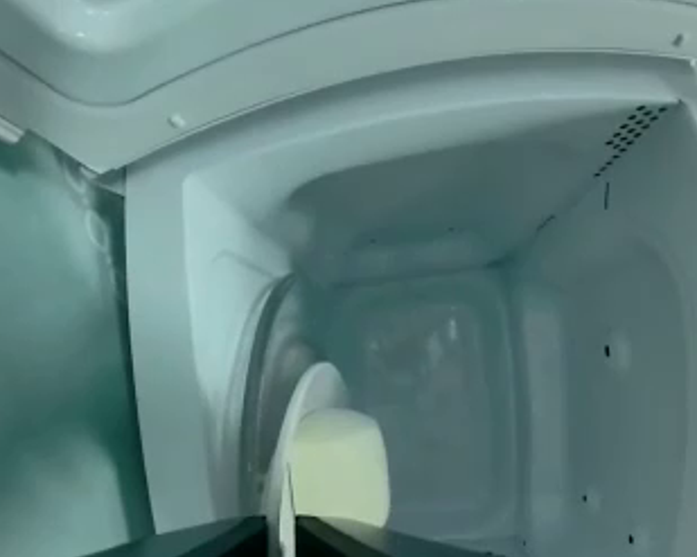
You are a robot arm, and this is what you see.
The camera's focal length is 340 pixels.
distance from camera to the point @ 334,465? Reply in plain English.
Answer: Seen from the camera, the point @ 334,465 lies at a depth of 133 mm.
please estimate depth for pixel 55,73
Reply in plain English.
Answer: In this image, the depth of pixel 55,73 is roughly 66 mm.
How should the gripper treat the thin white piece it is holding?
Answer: Grip it gently and keep it steady
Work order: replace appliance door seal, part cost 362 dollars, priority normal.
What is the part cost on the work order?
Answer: 362 dollars
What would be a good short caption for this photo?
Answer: Gripper reaching into an open white compartment
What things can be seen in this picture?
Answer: An open microwave-like white compartment, a round plate standing on edge inside it, a thin white piece, a pale yellow block-like object and dark gripper fingers.
